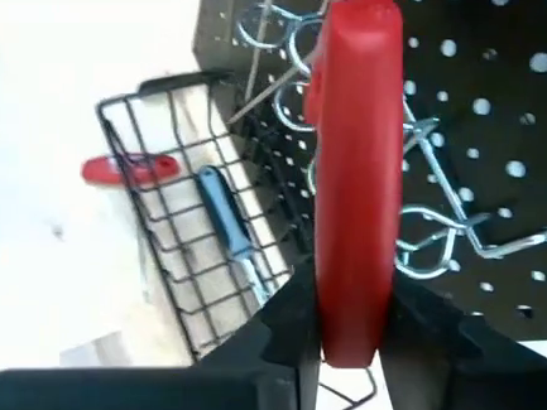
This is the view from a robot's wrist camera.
Has the red-handled screwdriver at 353,148 got more than 3 cm of space between it and the camera? Return a boolean. Answer: true
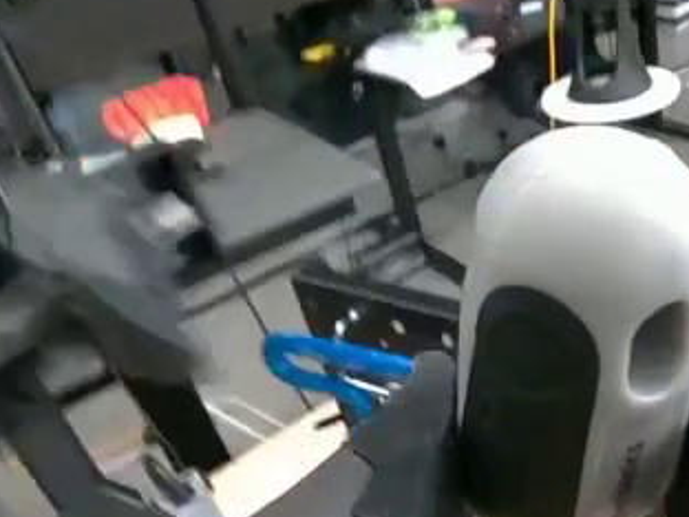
Has the blue T-shaped hex key at 334,367 got more than 50 cm of space between it and the camera? Return a boolean. Answer: false
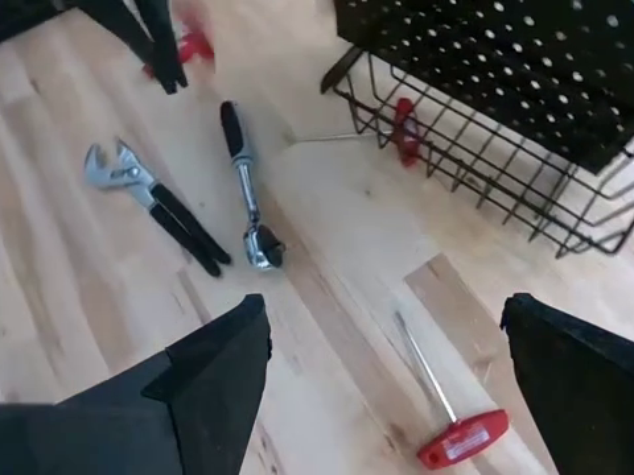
Has the surface at 201,273 got more than 25 cm of space between it and the camera? Return a boolean. Answer: true
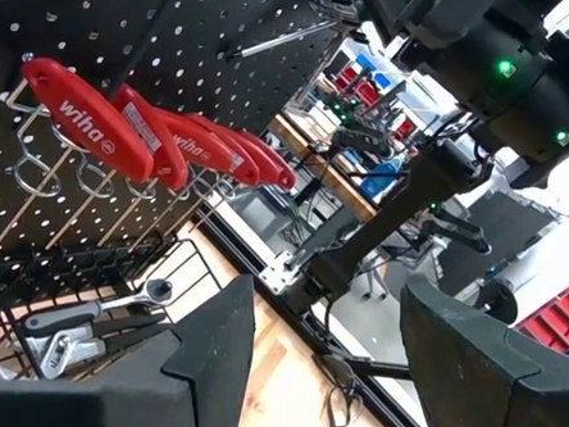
Has the silver wrench at 91,322 got more than 22 cm of space between it and the camera? Return a boolean. Answer: true
